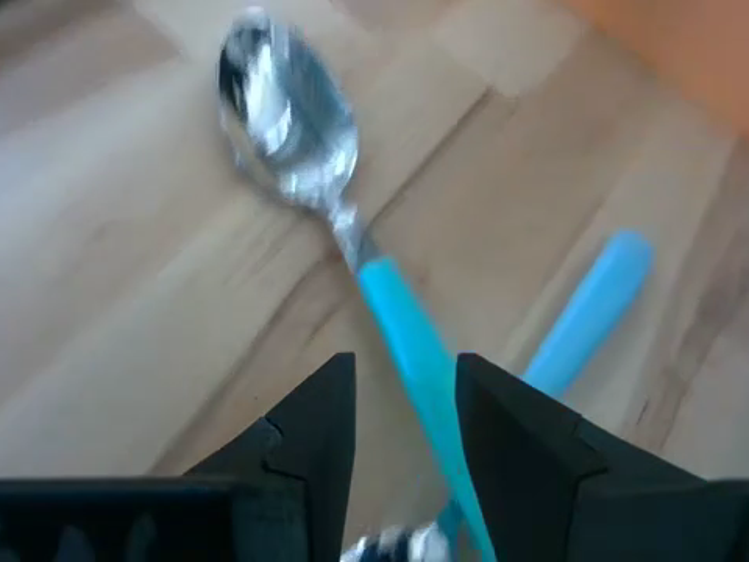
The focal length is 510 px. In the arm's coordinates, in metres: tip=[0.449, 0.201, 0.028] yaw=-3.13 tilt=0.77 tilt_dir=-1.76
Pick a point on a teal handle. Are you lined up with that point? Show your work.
Teal handle: pixel (408, 333)
Going straight down, the gripper lands at: (379, 399)
Gap right in the image ≈ 0.007 m
Gap up in the image ≈ 0.017 m
Image right, in the arm's axes = (cos(yaw), sin(yaw)) = (cos(-3.13), sin(-3.13)) = (-1.000, -0.012)
Image up, in the arm's axes = (-sin(yaw), cos(yaw)) = (0.012, -1.000)
Move = gap right * image right + gap up * image up = 0.007 * (-1.000, -0.012) + 0.017 * (0.012, -1.000) = (-0.007, -0.017) m
Goal = tip + move = (0.449, 0.201) + (-0.007, -0.017) = (0.442, 0.184) m
Length of the move = sqrt((-0.007)^2 + (-0.017)^2) = 0.018 m
Lined up (within 0.02 m)? 0.018 < 0.02, so yes
